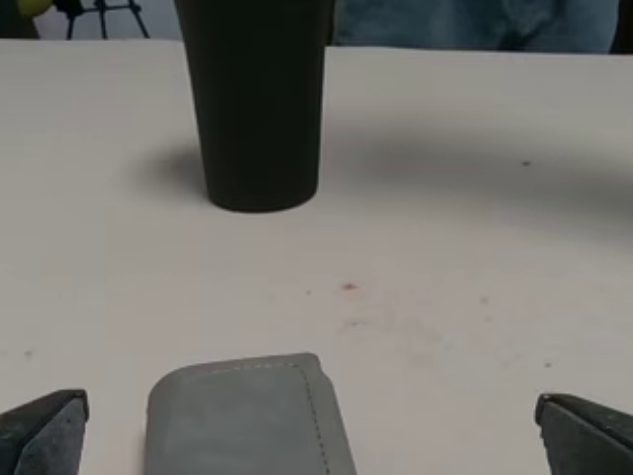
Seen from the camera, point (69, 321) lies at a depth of 0.32m.
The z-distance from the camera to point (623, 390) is 0.27m.
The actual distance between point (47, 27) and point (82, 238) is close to 2.01m.
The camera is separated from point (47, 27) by 2.21m.
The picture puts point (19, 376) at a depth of 0.28m.
